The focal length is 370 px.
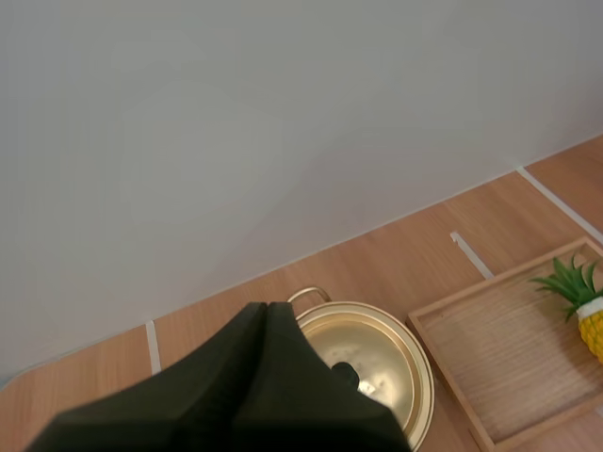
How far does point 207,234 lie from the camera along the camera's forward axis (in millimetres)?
429

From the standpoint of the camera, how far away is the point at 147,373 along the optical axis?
0.473 meters

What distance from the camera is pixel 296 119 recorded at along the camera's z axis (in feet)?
1.157

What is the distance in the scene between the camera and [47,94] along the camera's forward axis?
256 millimetres

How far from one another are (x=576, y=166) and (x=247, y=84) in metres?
0.544

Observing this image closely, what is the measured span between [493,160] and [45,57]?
0.541 metres

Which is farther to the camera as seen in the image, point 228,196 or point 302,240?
point 302,240

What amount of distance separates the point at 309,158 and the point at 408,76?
0.424ft

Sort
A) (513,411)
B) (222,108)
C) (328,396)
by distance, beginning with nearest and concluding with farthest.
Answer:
1. (328,396)
2. (222,108)
3. (513,411)

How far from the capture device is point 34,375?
0.495 metres

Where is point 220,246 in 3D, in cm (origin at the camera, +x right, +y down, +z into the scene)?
(-10.9, 2.6, 45.4)

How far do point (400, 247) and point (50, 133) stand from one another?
0.431 m

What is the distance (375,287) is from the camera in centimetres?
50.0

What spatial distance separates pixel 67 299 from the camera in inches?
16.63

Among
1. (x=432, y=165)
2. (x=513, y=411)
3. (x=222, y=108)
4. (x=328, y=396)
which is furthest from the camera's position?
(x=432, y=165)

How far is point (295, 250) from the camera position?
1.716 ft

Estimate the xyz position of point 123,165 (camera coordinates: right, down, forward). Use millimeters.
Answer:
(-162, -53, 320)

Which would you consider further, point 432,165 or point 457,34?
point 432,165

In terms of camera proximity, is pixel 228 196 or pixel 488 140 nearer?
pixel 228 196

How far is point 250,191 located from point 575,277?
371mm

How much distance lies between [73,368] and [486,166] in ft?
2.146

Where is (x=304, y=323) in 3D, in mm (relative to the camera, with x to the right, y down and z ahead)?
(-4, 108, 403)

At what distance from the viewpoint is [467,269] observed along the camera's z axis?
1.623ft
